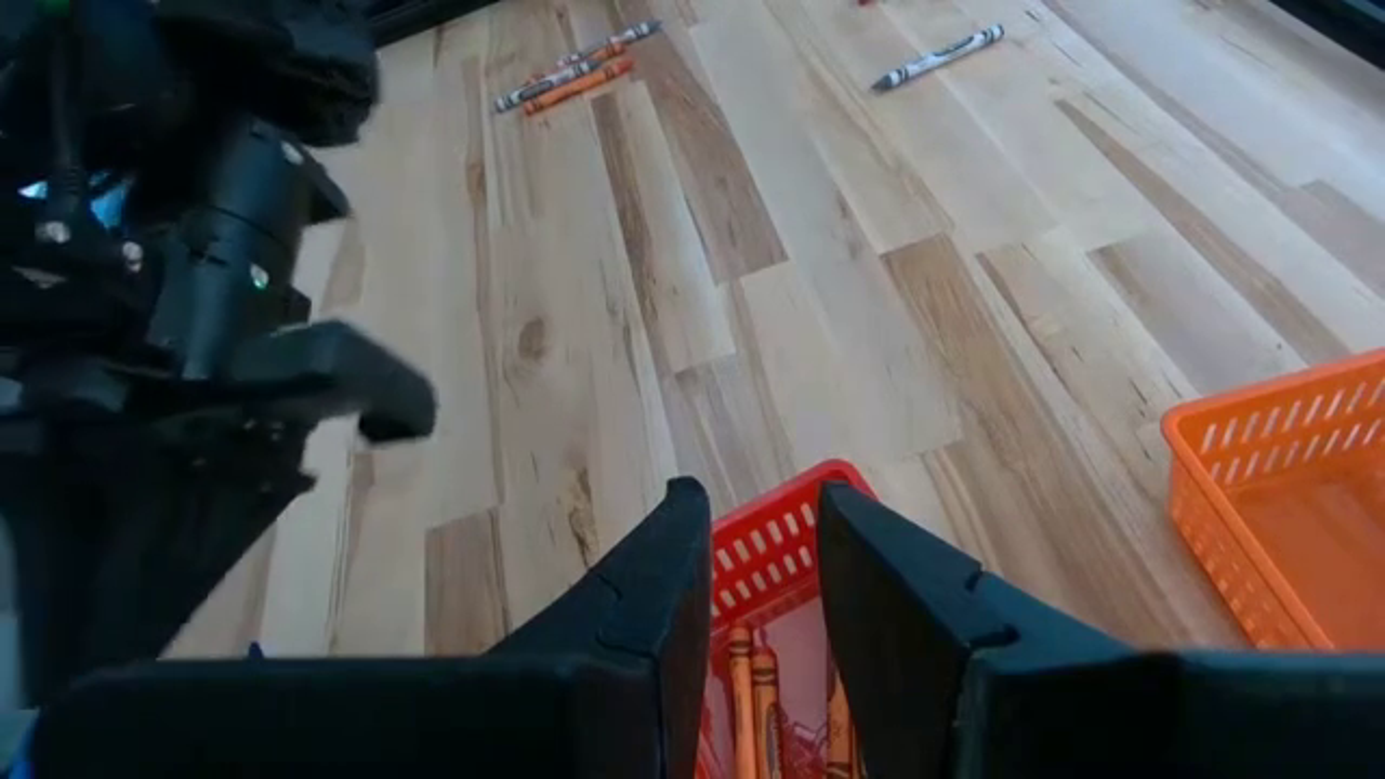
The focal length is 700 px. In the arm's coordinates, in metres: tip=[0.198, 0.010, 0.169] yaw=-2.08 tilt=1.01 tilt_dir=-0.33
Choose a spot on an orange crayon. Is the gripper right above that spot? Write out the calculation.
Orange crayon: at (743, 695)
Spot straight below the gripper: (868, 726)
Offset right in the image ≈ -0.044 m
Offset up in the image ≈ 0.011 m
Image right, in the arm's axes = (cos(yaw), sin(yaw)) = (cos(-2.08), sin(-2.08)) = (-0.487, -0.873)
Image up, in the arm's axes = (-sin(yaw), cos(yaw)) = (0.873, -0.487)
Move = offset right × image right + offset up × image up = -0.044 × (-0.487, -0.873) + 0.011 × (0.873, -0.487) = (0.031, 0.033) m
Goal = tip + move = (0.198, 0.010) + (0.031, 0.033) = (0.229, 0.043) m
Length of the move = √(0.031² + 0.033²) = 0.045 m
Lined up (within 0.02 m)? 0.045 ≥ 0.02, so no
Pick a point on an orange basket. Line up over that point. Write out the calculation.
Orange basket: at (1277, 479)
Spot straight below the gripper: (868, 726)
Offset right in the image ≈ 0.162 m
Offset up in the image ≈ 0.077 m
Image right, in the arm's axes = (cos(yaw), sin(yaw)) = (cos(-2.08), sin(-2.08)) = (-0.487, -0.873)
Image up, in the arm's axes = (-sin(yaw), cos(yaw)) = (0.873, -0.487)
Move = offset right × image right + offset up × image up = 0.162 × (-0.487, -0.873) + 0.077 × (0.873, -0.487) = (-0.012, -0.179) m
Goal = tip + move = (0.198, 0.010) + (-0.012, -0.179) = (0.186, -0.169) m
Length of the move = √((-0.012)² + (-0.179)²) = 0.179 m
Lined up already (within 0.02 m)? 0.179 ≥ 0.02, so no
